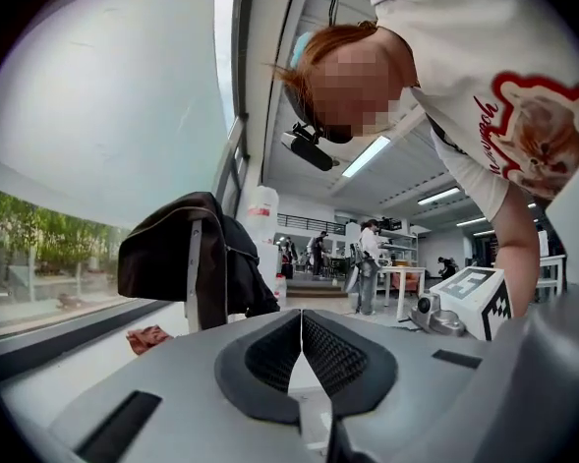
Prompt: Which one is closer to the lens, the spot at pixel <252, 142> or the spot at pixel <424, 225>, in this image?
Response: The spot at pixel <252, 142>.

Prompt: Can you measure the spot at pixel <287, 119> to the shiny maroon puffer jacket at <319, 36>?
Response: No shiny maroon puffer jacket in view.

